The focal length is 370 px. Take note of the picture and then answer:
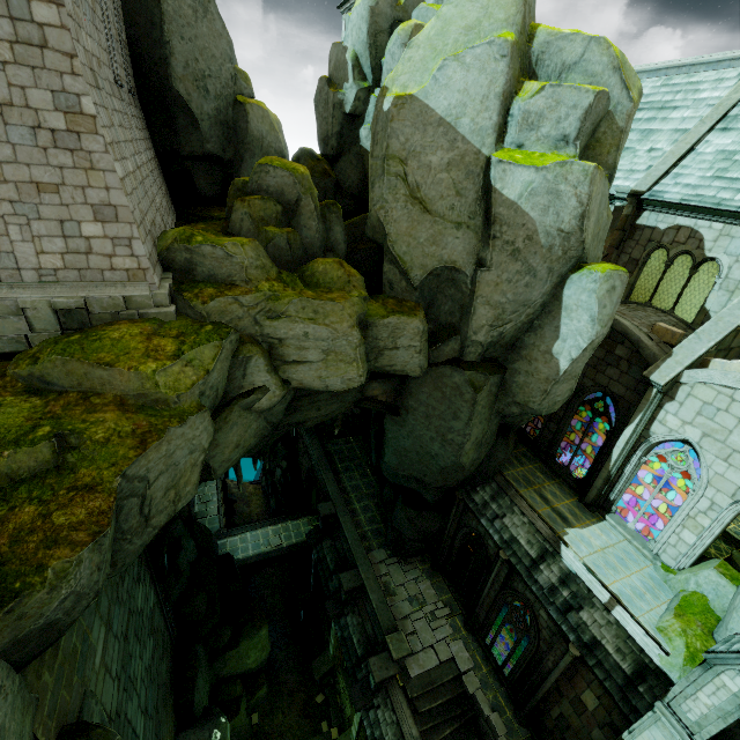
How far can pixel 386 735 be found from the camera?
15406 millimetres

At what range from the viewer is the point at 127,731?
9.40 metres

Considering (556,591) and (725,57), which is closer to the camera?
(556,591)

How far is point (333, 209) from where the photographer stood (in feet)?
46.8

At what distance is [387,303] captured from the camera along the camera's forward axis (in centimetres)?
1243

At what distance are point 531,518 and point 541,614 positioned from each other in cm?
334

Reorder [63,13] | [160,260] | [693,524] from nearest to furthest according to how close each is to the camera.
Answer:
[63,13], [160,260], [693,524]

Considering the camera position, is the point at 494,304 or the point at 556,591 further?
the point at 556,591

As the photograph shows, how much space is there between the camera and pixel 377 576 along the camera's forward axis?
64.5 feet

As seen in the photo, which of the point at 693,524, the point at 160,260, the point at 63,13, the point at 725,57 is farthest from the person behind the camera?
the point at 725,57

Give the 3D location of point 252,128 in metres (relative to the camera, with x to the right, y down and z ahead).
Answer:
(-5.48, -11.26, 17.28)

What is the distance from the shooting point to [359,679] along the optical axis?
1727 centimetres

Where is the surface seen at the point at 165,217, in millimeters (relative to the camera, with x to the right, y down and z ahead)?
(-8213, -6119, 14891)

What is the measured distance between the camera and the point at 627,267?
54.9ft

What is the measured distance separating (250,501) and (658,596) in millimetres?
33862

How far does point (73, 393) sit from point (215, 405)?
2834mm

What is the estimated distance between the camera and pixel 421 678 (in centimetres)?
1603

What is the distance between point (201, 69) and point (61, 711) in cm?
2047

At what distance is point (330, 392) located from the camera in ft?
41.5

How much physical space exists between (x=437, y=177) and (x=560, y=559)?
14186 millimetres

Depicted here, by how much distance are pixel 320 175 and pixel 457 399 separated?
14328 mm

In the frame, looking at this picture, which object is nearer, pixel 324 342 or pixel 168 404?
pixel 168 404

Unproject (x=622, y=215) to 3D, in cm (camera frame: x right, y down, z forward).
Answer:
(1095, -669, 1603)
